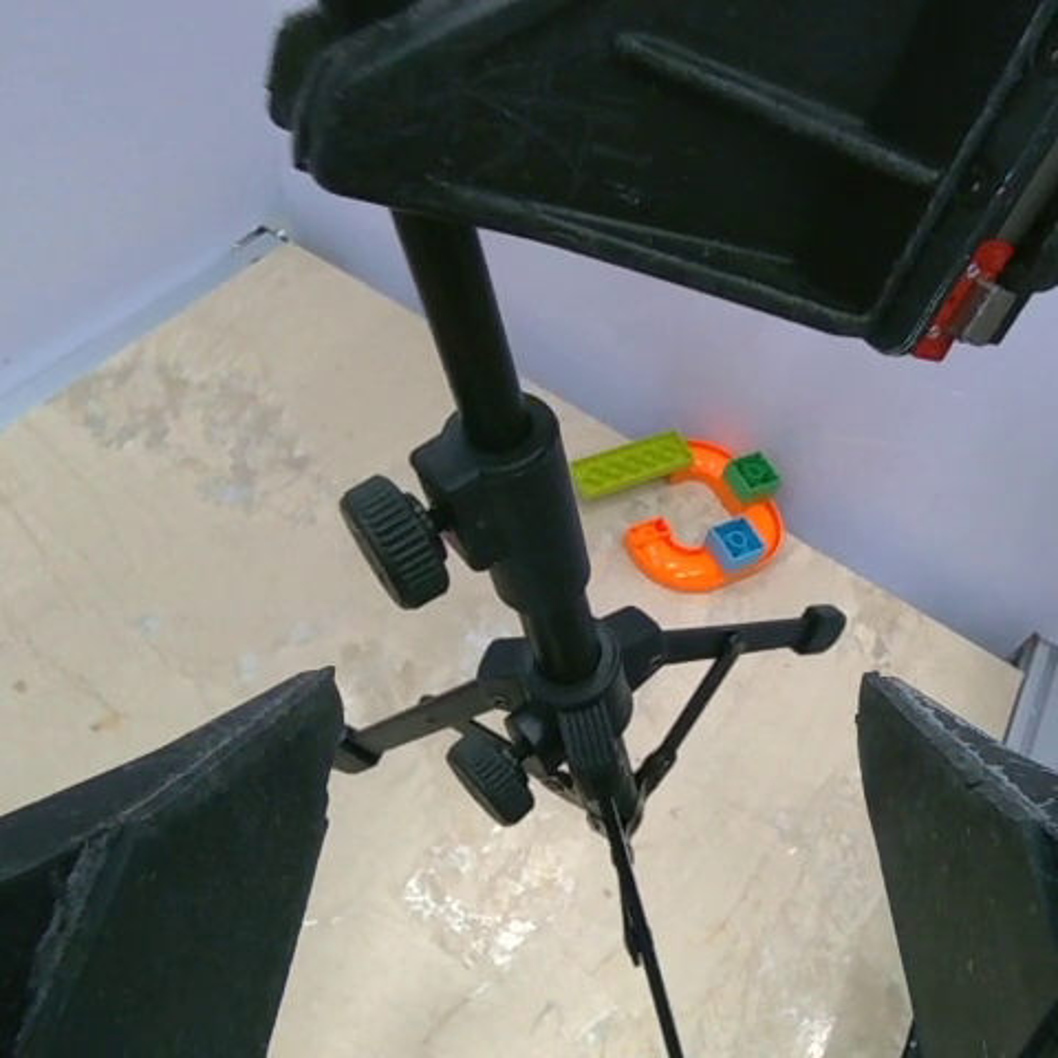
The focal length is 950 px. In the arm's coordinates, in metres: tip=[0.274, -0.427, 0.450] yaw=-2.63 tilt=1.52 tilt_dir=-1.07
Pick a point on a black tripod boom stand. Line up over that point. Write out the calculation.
Black tripod boom stand: at (560, 677)
Going straight down, the gripper lands: below the image
Error right in the image: about -0.001 m
Error up in the image: about 0.023 m
Image right, in the arm's axes = (cos(yaw), sin(yaw)) = (cos(-2.63), sin(-2.63)) = (-0.872, -0.490)
Image up, in the arm's axes = (-sin(yaw), cos(yaw)) = (0.490, -0.872)
Move = error right * image right + error up * image up = -0.001 * (-0.872, -0.490) + 0.023 * (0.490, -0.872) = (0.012, -0.020) m
Goal = tip + move = (0.274, -0.427) + (0.012, -0.020) = (0.286, -0.447) m
Distance to move = sqrt(0.012^2 + (-0.020)^2) = 0.023 m
Lined up to begin with (within 0.02 m)? 0.023 >= 0.02, so no
